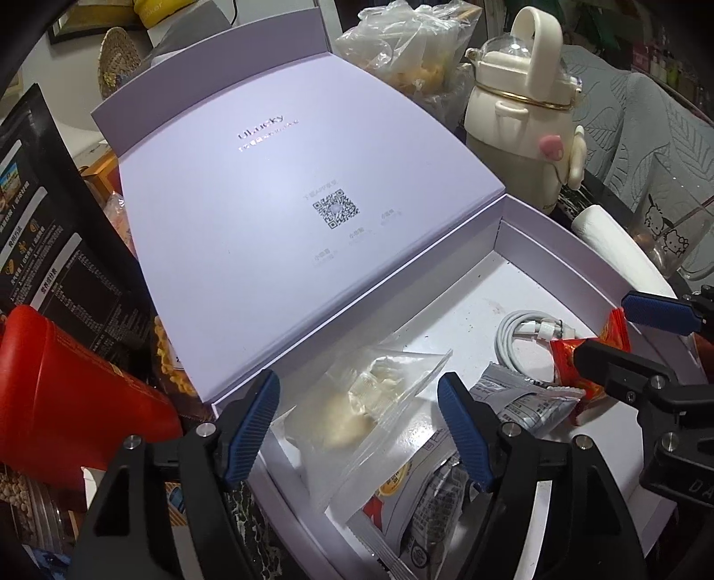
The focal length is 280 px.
* **viewer distance to pixel column 172, row 294:** 0.122 meters
* **distant one of pixel column 232, row 424, pixel column 125, row 323:** pixel column 125, row 323
* **farther item, pixel column 155, row 336 vs pixel column 189, row 243:** pixel column 155, row 336
